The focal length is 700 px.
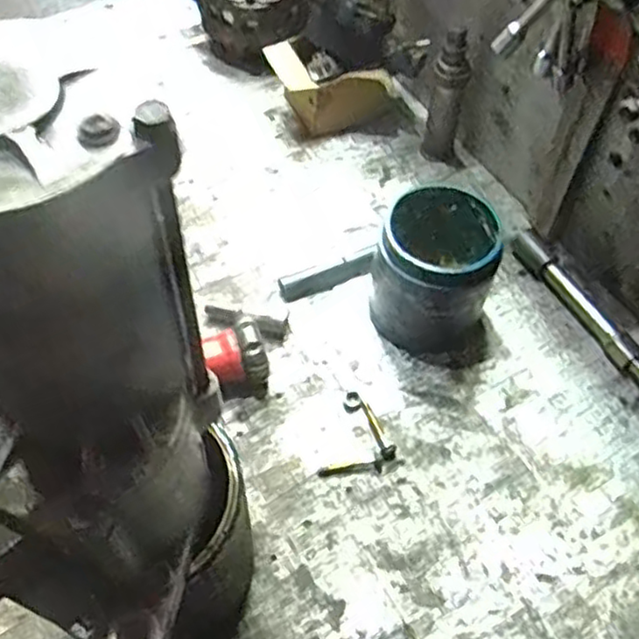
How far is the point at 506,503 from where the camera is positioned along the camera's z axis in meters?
0.493

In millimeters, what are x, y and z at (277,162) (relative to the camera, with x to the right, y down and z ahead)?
(-41, -155, 685)

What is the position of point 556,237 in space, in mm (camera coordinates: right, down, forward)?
(209, -72, 614)

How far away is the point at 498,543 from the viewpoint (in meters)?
0.476

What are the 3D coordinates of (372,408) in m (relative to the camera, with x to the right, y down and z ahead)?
(0.041, 0.068, 0.532)

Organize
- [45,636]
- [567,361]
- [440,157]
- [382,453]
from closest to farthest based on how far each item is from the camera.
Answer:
[45,636]
[382,453]
[567,361]
[440,157]

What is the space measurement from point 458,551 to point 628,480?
140 mm

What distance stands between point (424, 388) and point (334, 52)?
0.324 m

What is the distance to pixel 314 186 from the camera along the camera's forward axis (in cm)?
67.3

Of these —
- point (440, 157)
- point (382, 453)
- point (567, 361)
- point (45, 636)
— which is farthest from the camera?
point (440, 157)

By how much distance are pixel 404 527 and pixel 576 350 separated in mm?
209

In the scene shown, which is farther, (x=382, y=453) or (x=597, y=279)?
(x=597, y=279)

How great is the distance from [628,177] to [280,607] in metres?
0.401

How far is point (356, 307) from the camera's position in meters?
0.582

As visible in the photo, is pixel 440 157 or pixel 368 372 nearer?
pixel 368 372

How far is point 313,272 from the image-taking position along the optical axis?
0.602 meters

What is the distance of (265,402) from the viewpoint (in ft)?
1.751

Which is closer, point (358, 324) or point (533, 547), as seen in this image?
point (533, 547)

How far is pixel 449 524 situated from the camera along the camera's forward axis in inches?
19.02

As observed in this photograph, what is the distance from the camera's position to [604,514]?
49.1 centimetres

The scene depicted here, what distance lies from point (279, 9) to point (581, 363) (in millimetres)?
451

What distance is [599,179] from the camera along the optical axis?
0.555m

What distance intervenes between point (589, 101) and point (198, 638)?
0.466 meters
